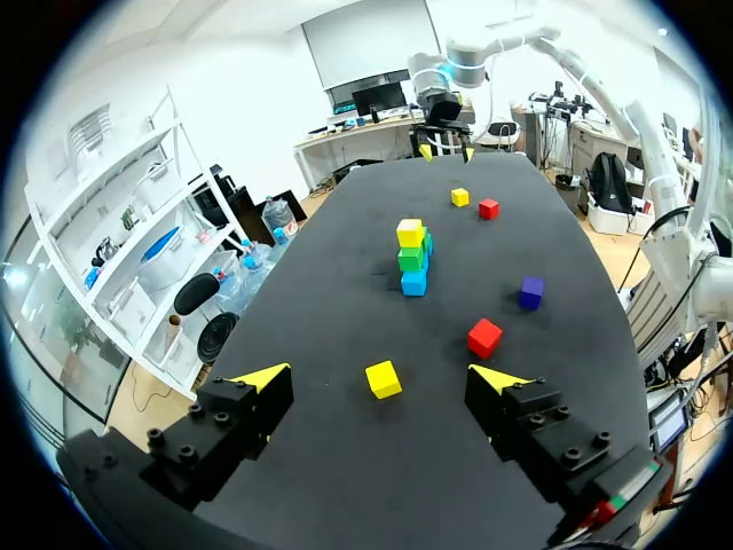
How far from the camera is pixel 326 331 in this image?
35.5cm

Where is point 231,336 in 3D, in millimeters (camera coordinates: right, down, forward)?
(-283, 109, 398)

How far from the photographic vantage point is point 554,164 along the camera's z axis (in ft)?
6.588

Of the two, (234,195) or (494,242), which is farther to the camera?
(234,195)

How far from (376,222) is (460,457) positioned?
19.06 inches

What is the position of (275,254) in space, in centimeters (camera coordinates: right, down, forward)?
(-62.4, -15.4, 137.4)

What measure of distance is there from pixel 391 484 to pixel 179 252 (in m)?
1.520

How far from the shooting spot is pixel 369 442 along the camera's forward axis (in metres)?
0.223

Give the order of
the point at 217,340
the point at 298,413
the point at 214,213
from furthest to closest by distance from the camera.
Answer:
the point at 214,213, the point at 217,340, the point at 298,413

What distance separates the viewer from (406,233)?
33.3cm

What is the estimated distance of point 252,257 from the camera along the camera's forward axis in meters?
1.241

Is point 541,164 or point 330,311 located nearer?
point 330,311

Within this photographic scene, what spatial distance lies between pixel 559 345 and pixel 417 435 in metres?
0.206

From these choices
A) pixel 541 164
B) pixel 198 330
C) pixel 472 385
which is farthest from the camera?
pixel 541 164

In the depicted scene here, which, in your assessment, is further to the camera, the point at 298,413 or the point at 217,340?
the point at 217,340

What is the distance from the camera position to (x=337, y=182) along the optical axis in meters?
2.889

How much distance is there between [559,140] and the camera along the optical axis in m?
1.750

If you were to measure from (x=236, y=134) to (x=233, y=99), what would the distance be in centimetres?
45.2

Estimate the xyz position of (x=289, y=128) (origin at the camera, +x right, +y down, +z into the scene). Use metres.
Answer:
(-1.112, -1.900, 2.449)

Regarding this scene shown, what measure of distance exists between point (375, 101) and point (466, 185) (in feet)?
8.788

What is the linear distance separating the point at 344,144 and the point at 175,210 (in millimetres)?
2555

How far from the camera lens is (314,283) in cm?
44.5

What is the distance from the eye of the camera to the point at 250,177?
213.3 cm
